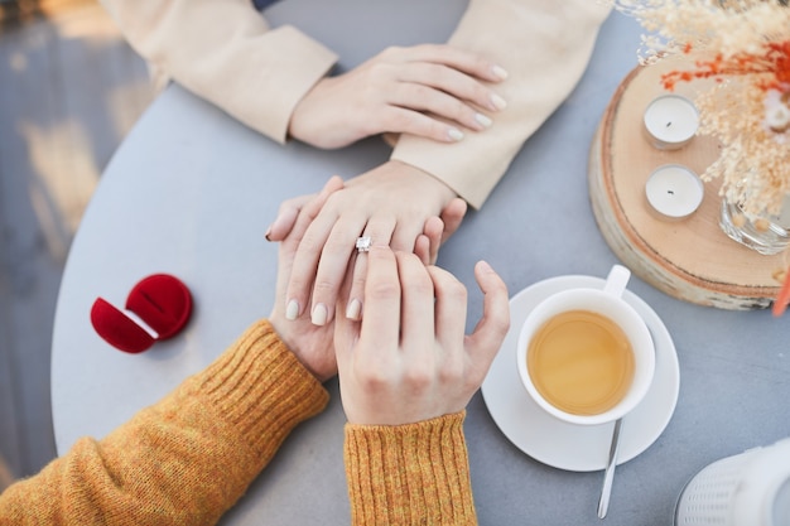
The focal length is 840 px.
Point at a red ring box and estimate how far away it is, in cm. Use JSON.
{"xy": [149, 308], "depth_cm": 67.2}
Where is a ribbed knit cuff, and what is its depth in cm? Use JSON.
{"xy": [263, 389], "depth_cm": 64.4}
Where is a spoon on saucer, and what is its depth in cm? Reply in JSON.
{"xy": [610, 471], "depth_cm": 60.1}
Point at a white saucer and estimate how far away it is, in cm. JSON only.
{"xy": [571, 435], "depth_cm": 61.5}
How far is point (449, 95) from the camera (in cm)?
69.2
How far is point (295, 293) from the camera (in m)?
0.633
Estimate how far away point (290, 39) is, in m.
0.727
